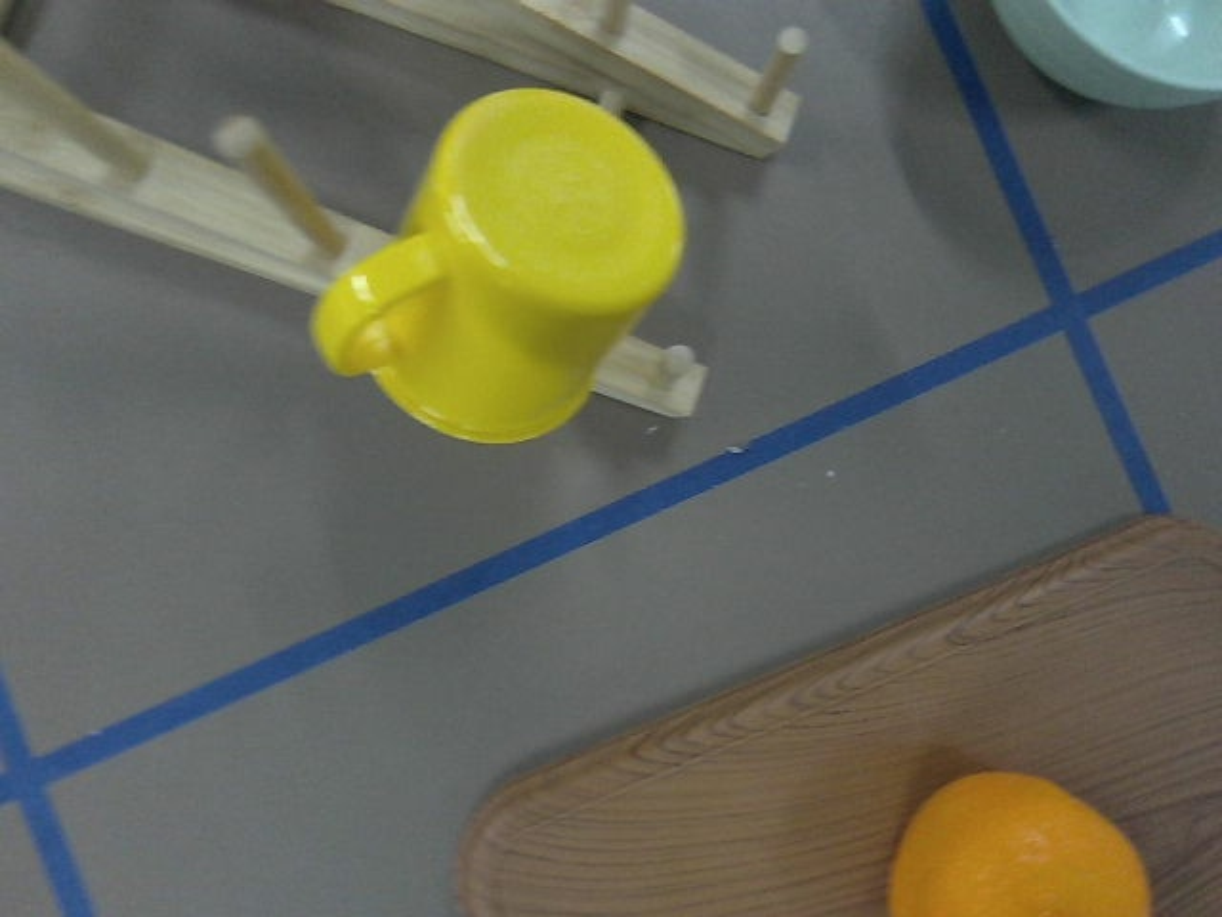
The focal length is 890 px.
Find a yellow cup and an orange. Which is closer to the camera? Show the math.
Yellow cup: at (541, 243), depth ≈ 20.5 cm
Orange: at (999, 845), depth ≈ 25.8 cm
Depths: 20.5 < 25.8
Closer: yellow cup
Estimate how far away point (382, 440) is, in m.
0.31
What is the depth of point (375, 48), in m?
0.32
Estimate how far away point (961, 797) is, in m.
0.28
